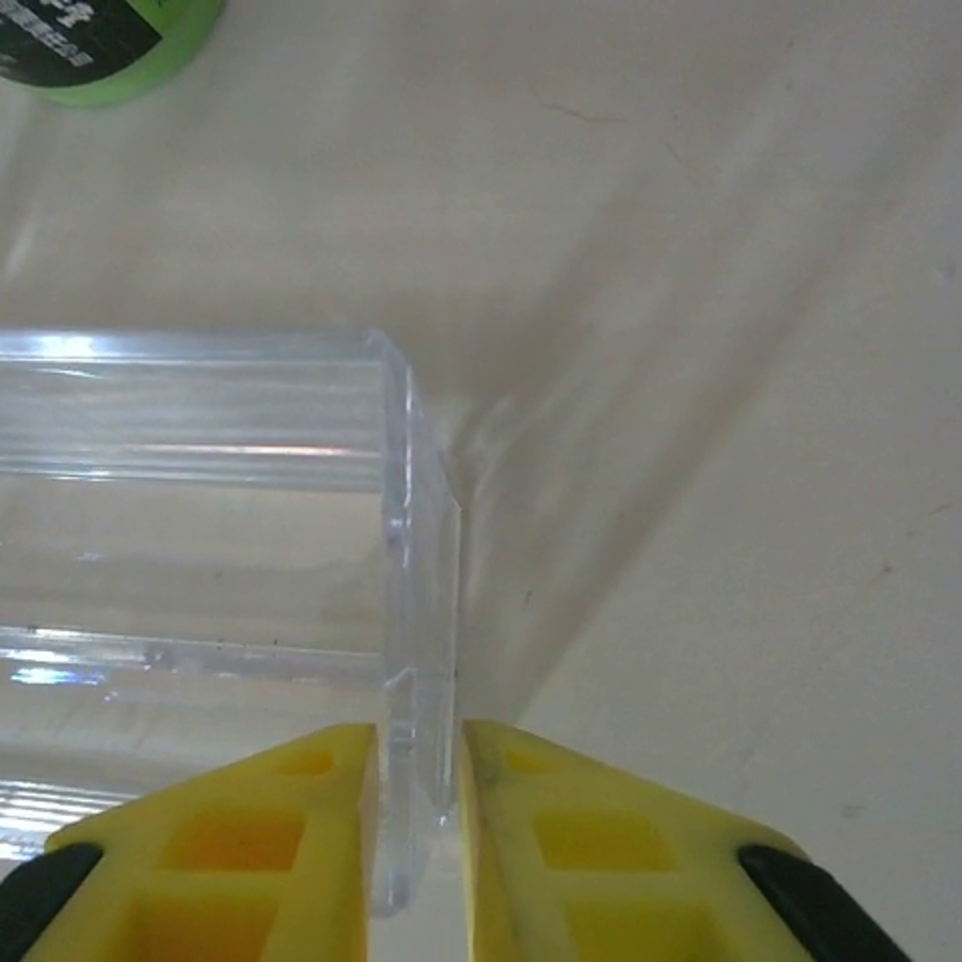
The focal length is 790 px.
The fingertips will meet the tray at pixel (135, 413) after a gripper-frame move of forty-eight millimetres left, twenty-three millimetres up and fifty-three millimetres forward.
